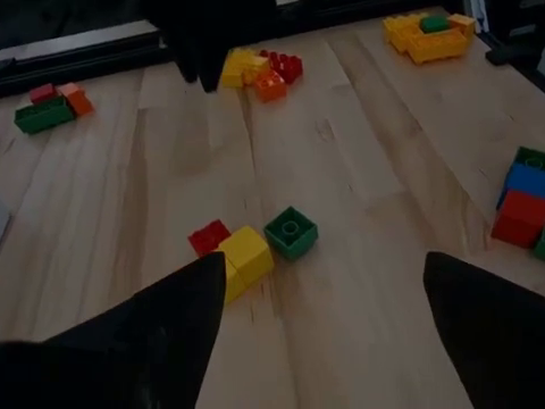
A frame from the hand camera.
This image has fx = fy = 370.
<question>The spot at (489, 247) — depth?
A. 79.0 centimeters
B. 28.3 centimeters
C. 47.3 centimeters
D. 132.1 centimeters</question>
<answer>B. 28.3 centimeters</answer>
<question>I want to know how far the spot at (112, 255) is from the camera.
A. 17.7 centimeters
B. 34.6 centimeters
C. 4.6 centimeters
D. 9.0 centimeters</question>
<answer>B. 34.6 centimeters</answer>
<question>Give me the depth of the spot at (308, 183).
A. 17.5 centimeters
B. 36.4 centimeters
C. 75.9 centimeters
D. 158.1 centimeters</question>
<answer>B. 36.4 centimeters</answer>
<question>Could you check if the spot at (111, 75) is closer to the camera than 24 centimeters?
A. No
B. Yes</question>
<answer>A. No</answer>
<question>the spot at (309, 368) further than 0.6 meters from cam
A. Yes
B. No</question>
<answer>B. No</answer>
